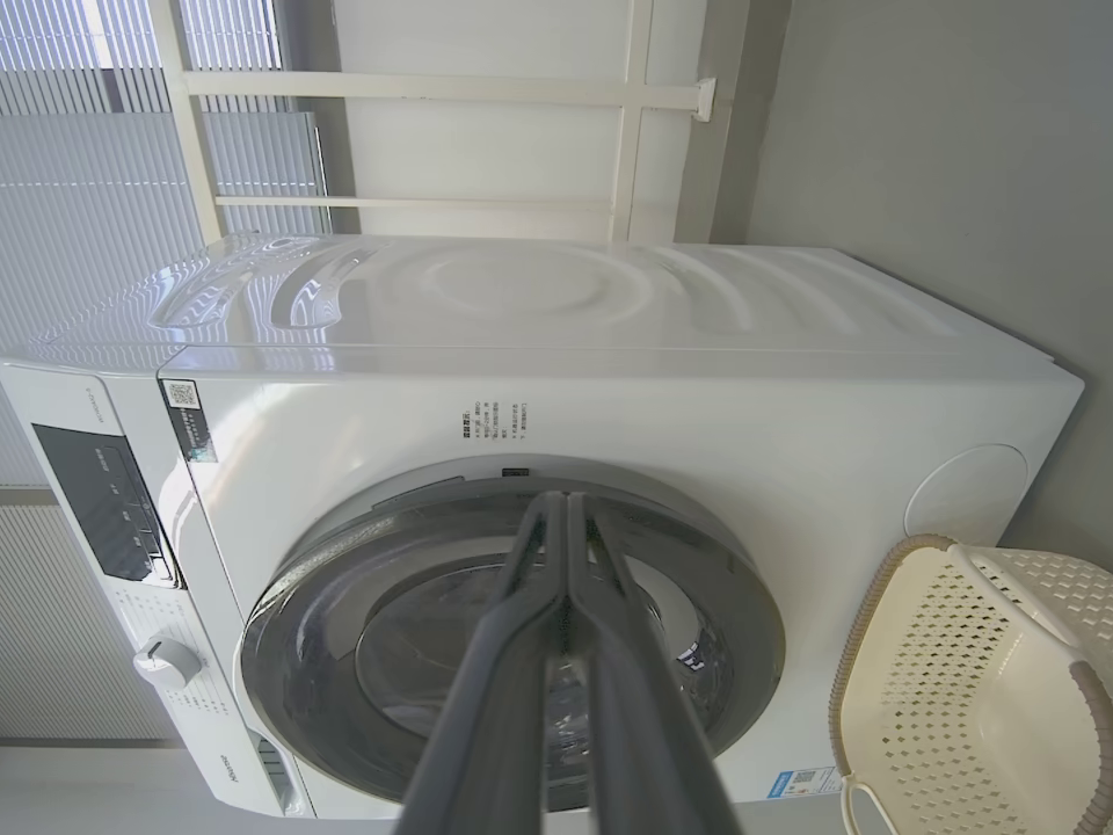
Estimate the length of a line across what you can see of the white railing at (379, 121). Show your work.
True size ~ 82.8 cm
Edges: (175, 121), (641, 121)
Size in the image = 641 - 175 = 466 px
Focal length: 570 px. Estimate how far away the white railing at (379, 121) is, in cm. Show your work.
Distance from the camera = focal length * true size / size in the image = 570 * 82.8 / 466 = 101.3 cm
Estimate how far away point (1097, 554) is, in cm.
41.0
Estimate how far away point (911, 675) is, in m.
0.508
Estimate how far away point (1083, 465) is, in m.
0.427
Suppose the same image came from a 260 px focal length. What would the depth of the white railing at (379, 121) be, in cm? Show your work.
Distance from the camera = focal length * true size / size in the image = 260 * 82.8 / 466 = 46.2 cm
